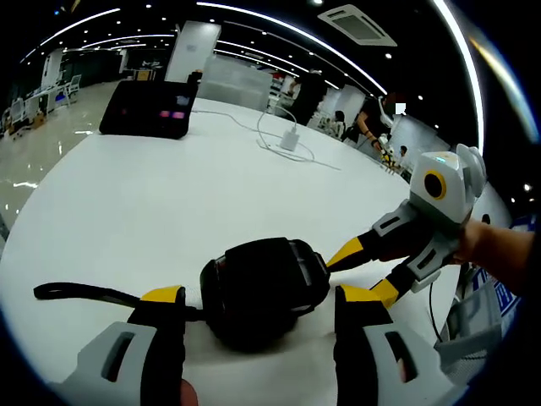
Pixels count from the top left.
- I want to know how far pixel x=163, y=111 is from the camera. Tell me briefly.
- Seen from the camera, pixel x=163, y=111 lies at a depth of 31.5 cm.
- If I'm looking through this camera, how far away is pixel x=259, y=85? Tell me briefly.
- The camera sees pixel x=259, y=85 at a depth of 93.6 cm.
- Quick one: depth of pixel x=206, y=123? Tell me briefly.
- Pixel x=206, y=123 appears at a camera distance of 49.1 cm.
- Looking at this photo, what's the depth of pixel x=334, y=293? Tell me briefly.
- In this image, the depth of pixel x=334, y=293 is roughly 18.3 cm.
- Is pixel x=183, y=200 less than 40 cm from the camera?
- Yes.
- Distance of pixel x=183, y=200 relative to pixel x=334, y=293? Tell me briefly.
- The direct distance between pixel x=334, y=293 and pixel x=183, y=200 works out to 22.1 cm.
